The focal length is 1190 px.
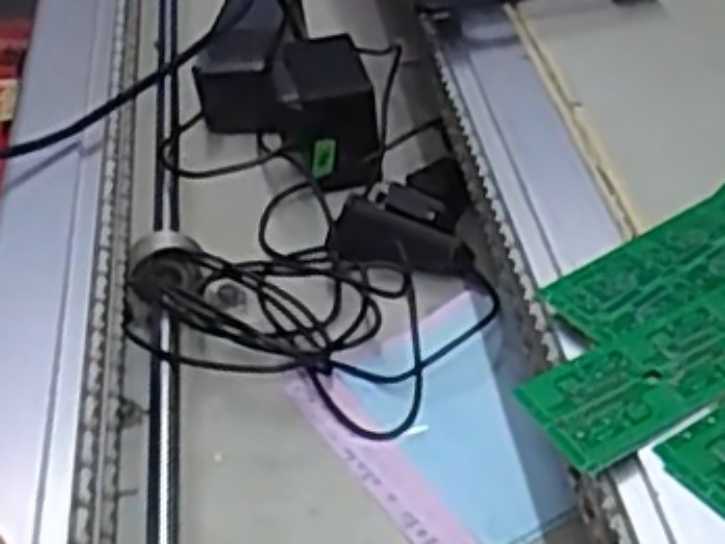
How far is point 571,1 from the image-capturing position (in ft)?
2.20

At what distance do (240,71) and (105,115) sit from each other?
17.7 cm

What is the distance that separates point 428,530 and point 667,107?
25.8 cm

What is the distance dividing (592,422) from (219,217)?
397 millimetres

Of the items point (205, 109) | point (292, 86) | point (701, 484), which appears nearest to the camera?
point (701, 484)

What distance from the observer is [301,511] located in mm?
548

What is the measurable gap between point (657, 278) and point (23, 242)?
27.8 centimetres

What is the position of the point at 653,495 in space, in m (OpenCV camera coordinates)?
(0.098, 0.075, 0.395)

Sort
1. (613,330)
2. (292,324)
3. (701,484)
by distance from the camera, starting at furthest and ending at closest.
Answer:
(292,324)
(613,330)
(701,484)

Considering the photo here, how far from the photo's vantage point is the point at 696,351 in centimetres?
43.5

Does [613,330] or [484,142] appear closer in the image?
[613,330]

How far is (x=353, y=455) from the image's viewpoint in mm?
568

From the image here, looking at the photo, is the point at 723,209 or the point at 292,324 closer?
the point at 723,209

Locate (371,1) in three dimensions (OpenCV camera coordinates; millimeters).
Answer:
(8, -221, 965)

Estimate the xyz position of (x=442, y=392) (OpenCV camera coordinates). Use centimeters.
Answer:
(4.1, 6.1, 59.7)

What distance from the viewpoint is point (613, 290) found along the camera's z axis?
0.47 meters

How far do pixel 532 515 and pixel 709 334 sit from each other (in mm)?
134

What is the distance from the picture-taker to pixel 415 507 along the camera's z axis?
54.2cm

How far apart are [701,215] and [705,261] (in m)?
0.03

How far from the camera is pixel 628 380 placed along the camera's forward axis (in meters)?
0.42

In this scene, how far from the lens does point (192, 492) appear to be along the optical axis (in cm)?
56.2

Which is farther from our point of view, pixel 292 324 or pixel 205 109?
pixel 205 109

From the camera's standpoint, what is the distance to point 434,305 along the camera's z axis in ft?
2.10
